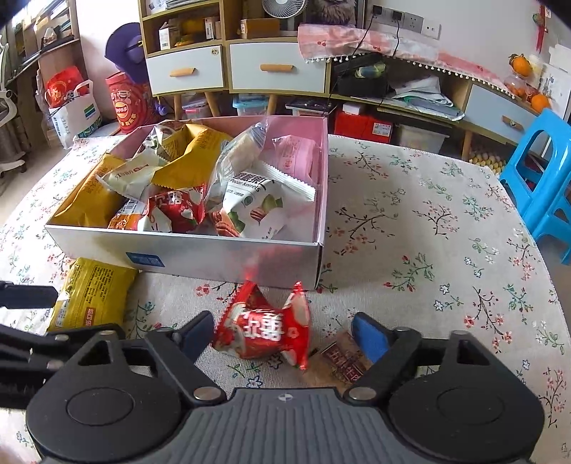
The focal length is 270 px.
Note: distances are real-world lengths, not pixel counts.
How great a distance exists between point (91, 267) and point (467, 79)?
1124 mm

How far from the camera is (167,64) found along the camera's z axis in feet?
2.613

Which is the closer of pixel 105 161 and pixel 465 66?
pixel 105 161

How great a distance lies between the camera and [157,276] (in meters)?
0.185

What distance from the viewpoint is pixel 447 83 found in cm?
74.3

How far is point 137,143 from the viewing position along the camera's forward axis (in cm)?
28.8

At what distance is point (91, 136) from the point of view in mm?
1146

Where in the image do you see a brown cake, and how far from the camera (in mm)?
(342, 356), 150 mm

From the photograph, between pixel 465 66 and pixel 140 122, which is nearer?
pixel 465 66

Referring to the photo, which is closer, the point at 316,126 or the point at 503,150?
the point at 316,126

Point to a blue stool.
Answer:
(542, 171)

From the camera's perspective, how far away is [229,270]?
0.556ft

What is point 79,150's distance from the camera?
14.34 inches

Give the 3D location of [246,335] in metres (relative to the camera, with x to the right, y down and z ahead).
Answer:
(-0.018, 0.037, 0.114)

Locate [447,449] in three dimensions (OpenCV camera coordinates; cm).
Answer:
(3.0, 3.7, 3.3)

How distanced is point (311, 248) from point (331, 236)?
7.5cm

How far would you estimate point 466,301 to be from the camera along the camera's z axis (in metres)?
0.174

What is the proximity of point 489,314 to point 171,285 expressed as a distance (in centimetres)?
24.8

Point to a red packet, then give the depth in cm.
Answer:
(264,330), 11.3 cm

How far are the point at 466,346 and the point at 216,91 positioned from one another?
112.1cm
